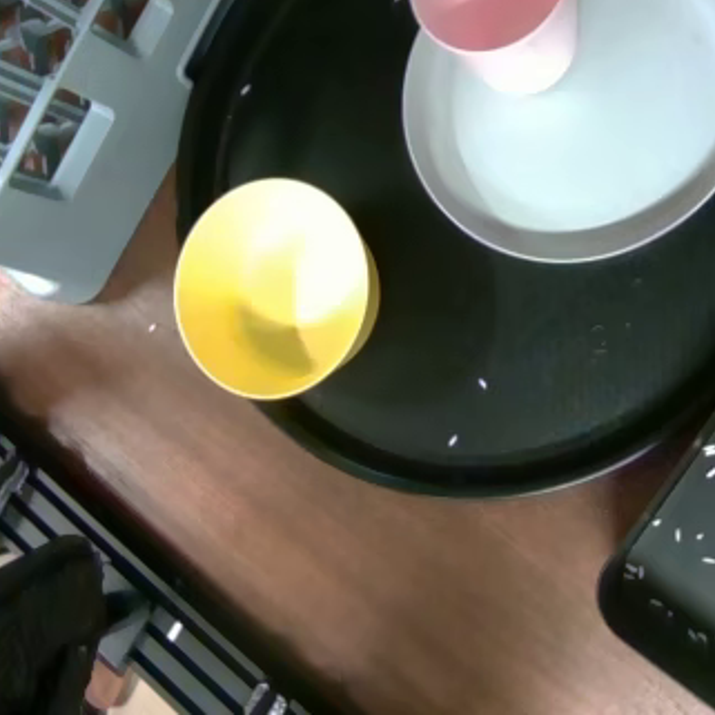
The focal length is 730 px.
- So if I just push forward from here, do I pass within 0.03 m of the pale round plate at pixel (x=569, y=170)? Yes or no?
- no
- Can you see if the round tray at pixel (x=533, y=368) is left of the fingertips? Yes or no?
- no
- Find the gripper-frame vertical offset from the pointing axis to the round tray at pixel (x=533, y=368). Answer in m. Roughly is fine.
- down by 0.12 m
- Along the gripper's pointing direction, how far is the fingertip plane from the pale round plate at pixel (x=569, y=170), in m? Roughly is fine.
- ~0.32 m
